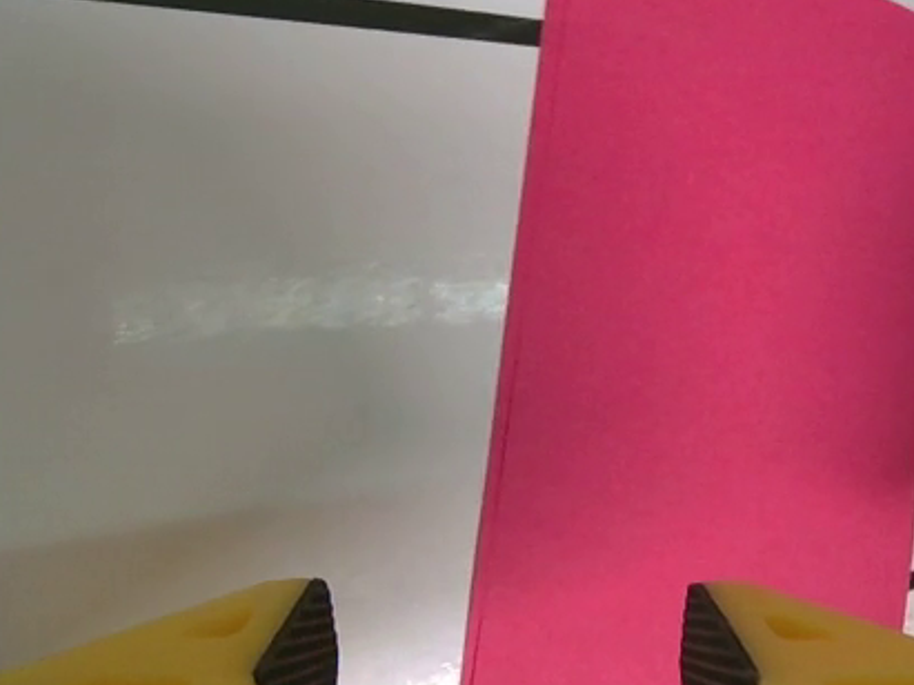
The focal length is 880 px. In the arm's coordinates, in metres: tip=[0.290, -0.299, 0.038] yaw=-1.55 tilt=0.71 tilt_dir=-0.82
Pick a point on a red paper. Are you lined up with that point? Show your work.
Red paper: pixel (719, 356)
Spot straight below the gripper: (389, 552)
Offset right in the image ~ 0.060 m
Offset up in the image ~ 0.024 m
Image right, in the arm's axes = (cos(yaw), sin(yaw)) = (cos(-1.55), sin(-1.55)) = (0.021, -1.000)
Image up, in the arm's axes = (-sin(yaw), cos(yaw)) = (1.000, 0.021)
Move = offset right * image right + offset up * image up = 0.060 * (0.021, -1.000) + 0.024 * (1.000, 0.021) = (0.025, -0.059) m
New position = tip + move = (0.290, -0.299) + (0.025, -0.059) = (0.315, -0.358) m
Length of the move = sqrt(0.025**2 + (-0.059)**2) = 0.064 m
Lined up (within 0.02 m)? 0.064 >= 0.02, so no
